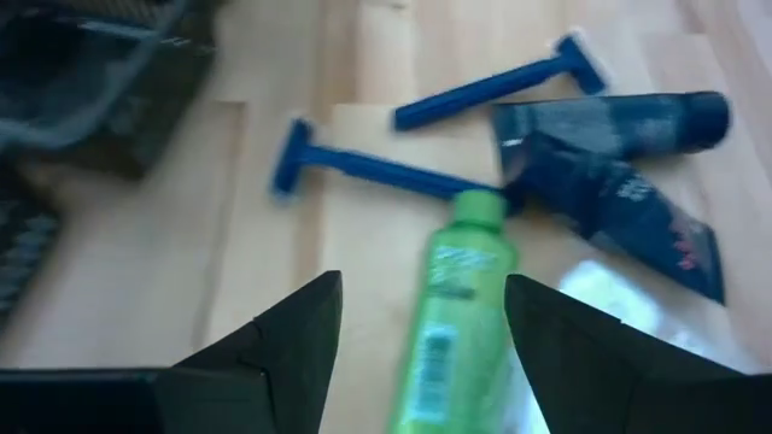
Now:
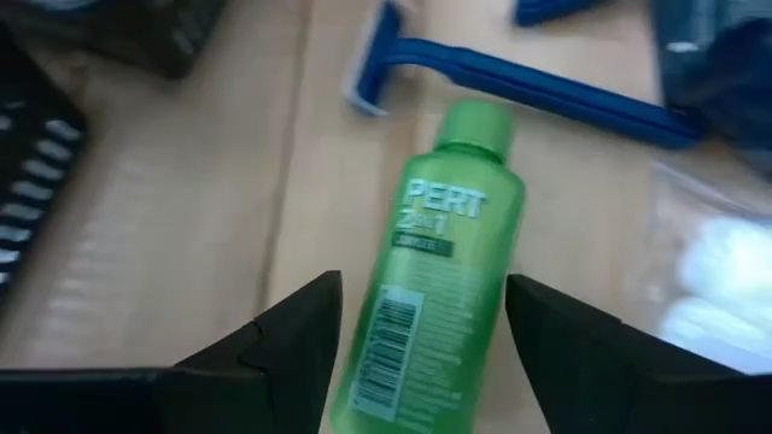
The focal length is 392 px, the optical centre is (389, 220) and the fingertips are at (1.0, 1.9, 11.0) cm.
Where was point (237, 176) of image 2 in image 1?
[182, 252]
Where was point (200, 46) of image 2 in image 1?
[155, 155]
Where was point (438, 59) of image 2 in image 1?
[333, 159]
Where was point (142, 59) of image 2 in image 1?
[110, 166]
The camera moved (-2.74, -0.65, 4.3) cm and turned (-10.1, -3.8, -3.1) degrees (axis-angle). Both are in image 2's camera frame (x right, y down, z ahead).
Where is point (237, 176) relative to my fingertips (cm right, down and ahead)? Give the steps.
Same point in image 1: (182, 252)
Lens distortion: small
With the camera's turn undone = (182, 252) rotated by (10.1, 3.8, 3.1) degrees = (214, 173)
Parallax in x = 214 - 237 = -23 px
Pixels from centre = 214 - 389 = -175 px
Depth = (focal length * move right - pixels from centre * move ahead) / parallax = (392 * (-2.74) - (-175) * 4.3) / (-23) = (-1074.08 - (-752.5)) / (-23) = -321.58 / (-23) = 14.0 cm
Right of the camera = (x - centre x) * depth / focal length = (237 - 389) * 14.0 / 392 = -5.4 cm
Down from the camera = (y - centre y) * depth / focal length = (176 - 220) * 14.0 / 392 = -1.6 cm
Offset = (right, down, depth) - fingertips = (-5.4, -1.6, 14.0) - (1.0, 1.9, 11.0) = (-6.4, -3.5, 3.0) cm
Between the fingers? no
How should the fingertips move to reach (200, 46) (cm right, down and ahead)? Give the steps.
Same point in image 1: (155, 155)
Lens distortion: small
With the camera's turn undone = (155, 155) rotated by (10.1, 3.8, 3.1) degrees = (185, 73)
Parallax in y = 73 - 46 = 27 px
Pixels from centre = 73 - 220 = -147 px
Depth = (focal length * move down - pixels from centre * move ahead) / parallax = (392 * (-0.65) - (-147) * 4.3) / 27 = (-254.8 - (-632.1)) / 27 = 377.3 / 27 = 14.0 cm
Right of the camera = (x - centre x) * depth / focal length = (200 - 389) * 14.0 / 392 = -6.8 cm
Down from the camera = (y - centre y) * depth / focal length = (46 - 220) * 14.0 / 392 = -6.2 cm
Offset = (right, down, depth) - fingertips = (-6.8, -6.2, 14.0) - (1.0, 1.9, 11.0) = (-7.8, -8.1, 3.0) cm
Between the fingers? no
